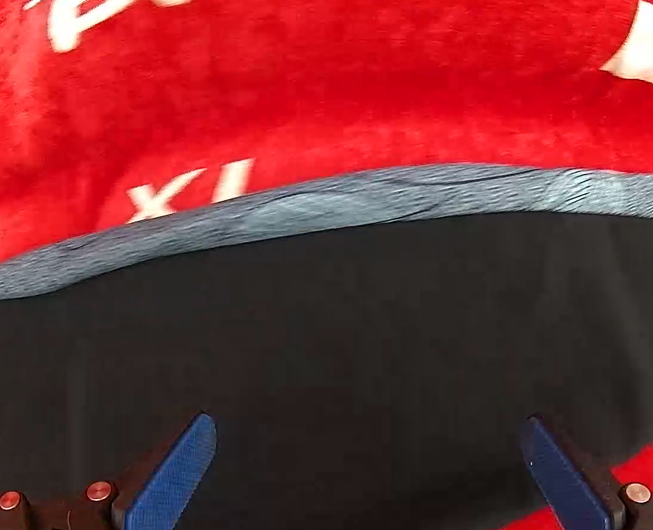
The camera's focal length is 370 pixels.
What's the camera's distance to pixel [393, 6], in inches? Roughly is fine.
It's about 5 inches away.
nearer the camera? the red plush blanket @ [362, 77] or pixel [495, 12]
Pixel [495, 12] is closer to the camera.
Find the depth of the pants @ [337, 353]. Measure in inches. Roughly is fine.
Roughly 7 inches.
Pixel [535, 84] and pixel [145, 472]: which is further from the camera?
That would be pixel [535, 84].
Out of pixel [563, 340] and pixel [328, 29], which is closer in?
Pixel [328, 29] is closest.
